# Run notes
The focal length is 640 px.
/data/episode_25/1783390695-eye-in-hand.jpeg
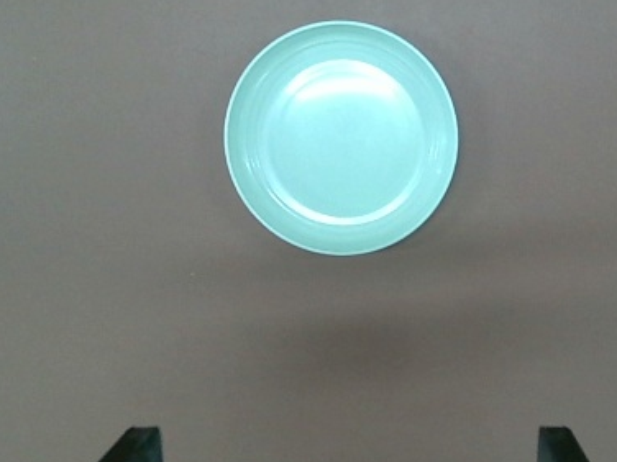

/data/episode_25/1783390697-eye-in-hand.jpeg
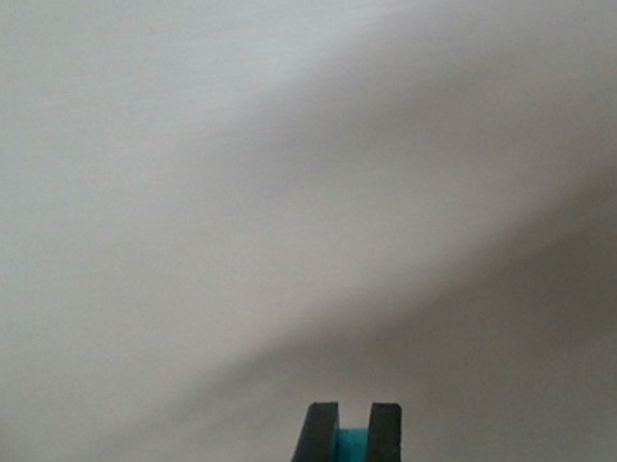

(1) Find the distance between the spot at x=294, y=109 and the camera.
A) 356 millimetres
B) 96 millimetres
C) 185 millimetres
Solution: C) 185 millimetres
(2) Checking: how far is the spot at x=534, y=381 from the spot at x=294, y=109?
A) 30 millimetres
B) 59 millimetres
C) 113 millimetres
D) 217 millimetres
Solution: C) 113 millimetres
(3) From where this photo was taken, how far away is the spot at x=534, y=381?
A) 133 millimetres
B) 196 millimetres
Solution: B) 196 millimetres
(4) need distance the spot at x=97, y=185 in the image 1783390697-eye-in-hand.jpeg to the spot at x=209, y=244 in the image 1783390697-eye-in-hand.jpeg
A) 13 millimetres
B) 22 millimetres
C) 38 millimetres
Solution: C) 38 millimetres
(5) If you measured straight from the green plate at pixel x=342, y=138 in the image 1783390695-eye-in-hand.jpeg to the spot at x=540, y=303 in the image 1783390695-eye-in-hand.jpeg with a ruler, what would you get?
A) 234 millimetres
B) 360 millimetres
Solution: A) 234 millimetres
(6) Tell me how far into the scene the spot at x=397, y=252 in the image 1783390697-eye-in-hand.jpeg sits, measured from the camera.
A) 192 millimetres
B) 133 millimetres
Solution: A) 192 millimetres
